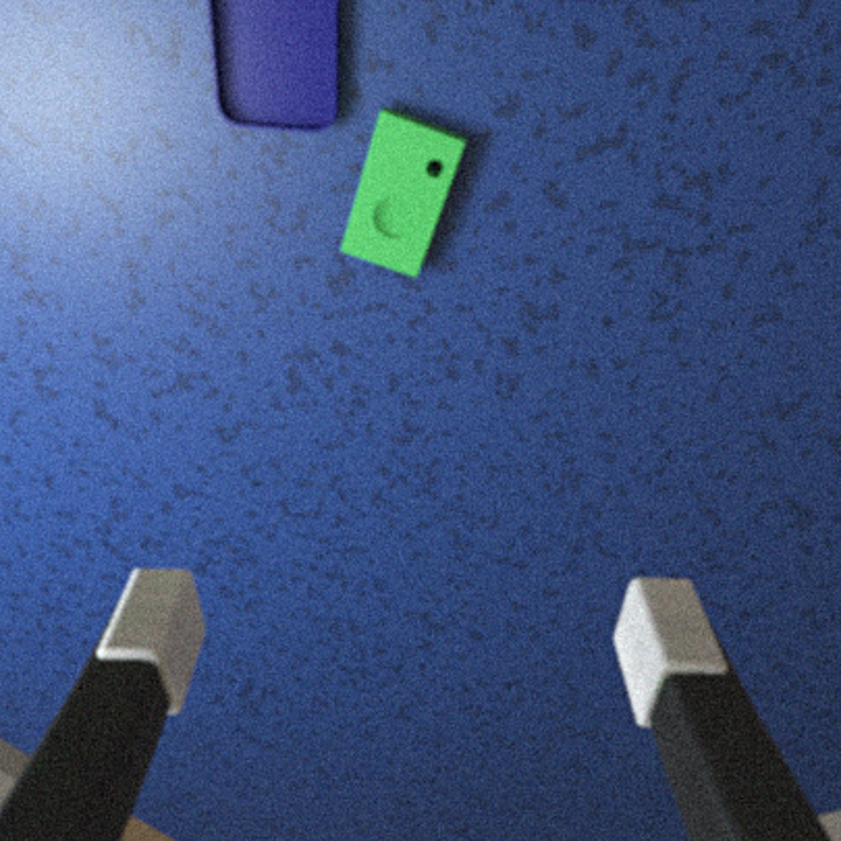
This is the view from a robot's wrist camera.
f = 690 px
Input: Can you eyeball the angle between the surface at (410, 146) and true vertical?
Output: 90 degrees
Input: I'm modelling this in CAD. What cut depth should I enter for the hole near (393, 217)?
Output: 3 mm
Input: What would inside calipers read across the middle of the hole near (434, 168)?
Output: 9 mm
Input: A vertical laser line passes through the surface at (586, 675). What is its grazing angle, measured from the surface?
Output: 90 degrees
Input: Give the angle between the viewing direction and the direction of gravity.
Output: 33 degrees
